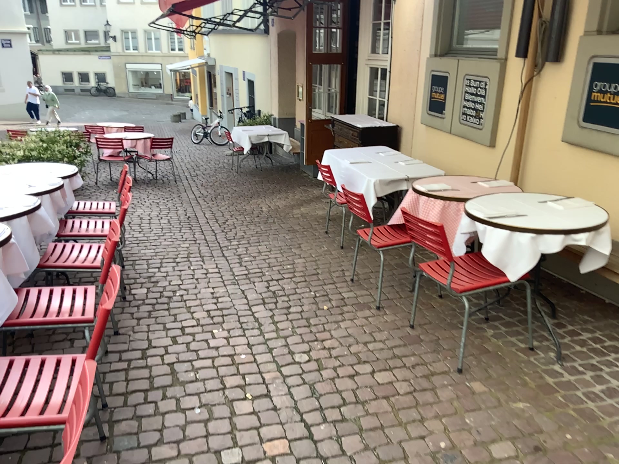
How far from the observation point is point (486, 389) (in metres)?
2.41

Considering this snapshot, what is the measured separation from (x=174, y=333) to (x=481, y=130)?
10.7 feet

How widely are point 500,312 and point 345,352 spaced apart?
1103 millimetres

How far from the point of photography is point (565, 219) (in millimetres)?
2529

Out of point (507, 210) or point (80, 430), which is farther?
point (507, 210)

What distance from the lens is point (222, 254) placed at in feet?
14.9

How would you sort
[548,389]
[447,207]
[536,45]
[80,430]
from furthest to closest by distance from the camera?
[536,45] → [447,207] → [548,389] → [80,430]

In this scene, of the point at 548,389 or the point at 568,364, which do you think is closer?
the point at 548,389

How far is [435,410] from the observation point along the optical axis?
2.27 meters

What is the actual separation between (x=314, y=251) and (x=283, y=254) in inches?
11.0

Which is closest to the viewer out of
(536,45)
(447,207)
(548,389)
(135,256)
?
(548,389)

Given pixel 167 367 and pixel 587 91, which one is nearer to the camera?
pixel 167 367

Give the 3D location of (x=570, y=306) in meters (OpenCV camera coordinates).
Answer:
(1.70, 0.48, 3.28)

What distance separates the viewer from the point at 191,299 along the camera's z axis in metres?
3.55

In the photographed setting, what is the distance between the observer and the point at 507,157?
14.1 ft

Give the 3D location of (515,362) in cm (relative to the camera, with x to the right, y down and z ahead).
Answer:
(108, 67, 263)

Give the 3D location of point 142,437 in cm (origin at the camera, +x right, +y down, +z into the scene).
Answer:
(-66, 84, 210)

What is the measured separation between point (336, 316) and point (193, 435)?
1.34 metres

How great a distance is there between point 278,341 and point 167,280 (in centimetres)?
132

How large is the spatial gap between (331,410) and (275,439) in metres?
0.31

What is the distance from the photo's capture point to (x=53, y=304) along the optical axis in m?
2.41

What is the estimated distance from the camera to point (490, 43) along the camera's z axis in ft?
14.1

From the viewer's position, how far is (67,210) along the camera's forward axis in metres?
3.99
